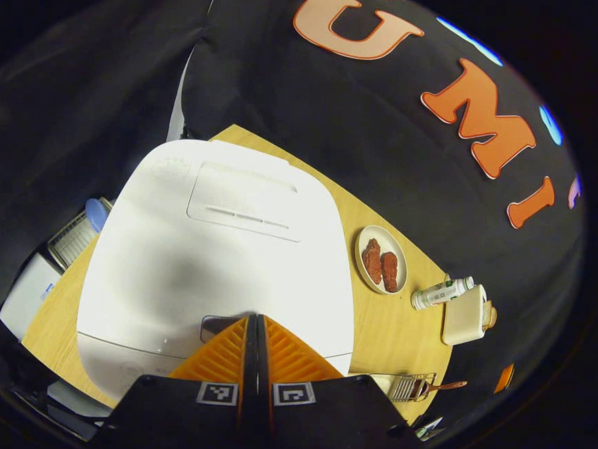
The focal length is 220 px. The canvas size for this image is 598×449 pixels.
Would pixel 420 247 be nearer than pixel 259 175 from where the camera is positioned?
No

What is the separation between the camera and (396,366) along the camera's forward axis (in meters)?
0.42

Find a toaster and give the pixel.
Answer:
[465, 315]

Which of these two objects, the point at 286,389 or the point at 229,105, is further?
the point at 229,105

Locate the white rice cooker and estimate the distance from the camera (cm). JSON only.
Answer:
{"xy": [216, 258], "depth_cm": 17.9}

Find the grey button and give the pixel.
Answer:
(220, 325)

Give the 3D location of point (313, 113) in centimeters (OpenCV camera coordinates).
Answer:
(5.9, -37.2, 57.5)

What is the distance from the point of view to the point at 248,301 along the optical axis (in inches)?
6.71

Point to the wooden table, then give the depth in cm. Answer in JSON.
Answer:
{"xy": [391, 327], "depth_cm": 46.1}

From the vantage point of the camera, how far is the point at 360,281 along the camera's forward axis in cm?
48.6

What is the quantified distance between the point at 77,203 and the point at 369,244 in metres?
0.96

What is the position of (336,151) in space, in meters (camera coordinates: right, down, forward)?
(0.126, -0.257, 0.651)

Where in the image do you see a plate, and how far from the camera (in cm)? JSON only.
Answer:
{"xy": [381, 260], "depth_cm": 55.2}

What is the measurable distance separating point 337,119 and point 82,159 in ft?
2.50

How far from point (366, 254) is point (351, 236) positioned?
6.9 cm

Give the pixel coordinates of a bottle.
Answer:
(441, 293)

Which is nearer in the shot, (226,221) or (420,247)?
(226,221)

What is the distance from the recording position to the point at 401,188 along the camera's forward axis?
2.157ft

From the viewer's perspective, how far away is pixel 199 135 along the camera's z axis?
2.721 ft

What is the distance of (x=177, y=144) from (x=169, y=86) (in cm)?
64.1

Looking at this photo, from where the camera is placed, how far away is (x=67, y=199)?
1.297 feet

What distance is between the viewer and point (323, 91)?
19.92 inches

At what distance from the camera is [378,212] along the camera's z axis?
0.77 meters
